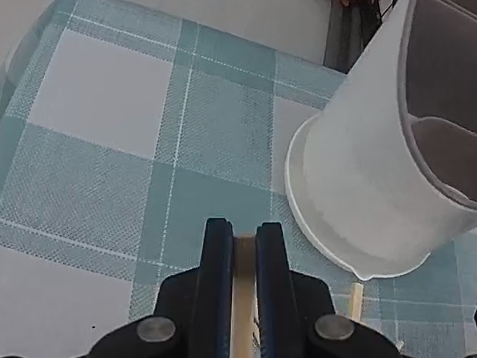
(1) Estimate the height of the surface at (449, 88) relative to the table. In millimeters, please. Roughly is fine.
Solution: 107
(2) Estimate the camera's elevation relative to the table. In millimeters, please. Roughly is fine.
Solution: 232
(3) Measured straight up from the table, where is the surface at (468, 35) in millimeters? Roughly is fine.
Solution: 137
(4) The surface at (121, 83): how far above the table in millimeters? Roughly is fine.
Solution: 0
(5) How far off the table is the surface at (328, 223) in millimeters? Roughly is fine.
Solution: 27
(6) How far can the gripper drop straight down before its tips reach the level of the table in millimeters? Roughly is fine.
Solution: 113
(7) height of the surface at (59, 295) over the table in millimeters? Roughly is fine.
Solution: 0
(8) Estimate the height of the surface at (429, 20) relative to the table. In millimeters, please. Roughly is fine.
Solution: 134
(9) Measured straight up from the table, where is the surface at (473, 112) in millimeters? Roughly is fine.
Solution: 101
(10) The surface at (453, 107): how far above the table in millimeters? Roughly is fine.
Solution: 98
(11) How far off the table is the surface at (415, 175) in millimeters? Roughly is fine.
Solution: 101
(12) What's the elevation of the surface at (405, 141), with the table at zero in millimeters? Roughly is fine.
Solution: 109
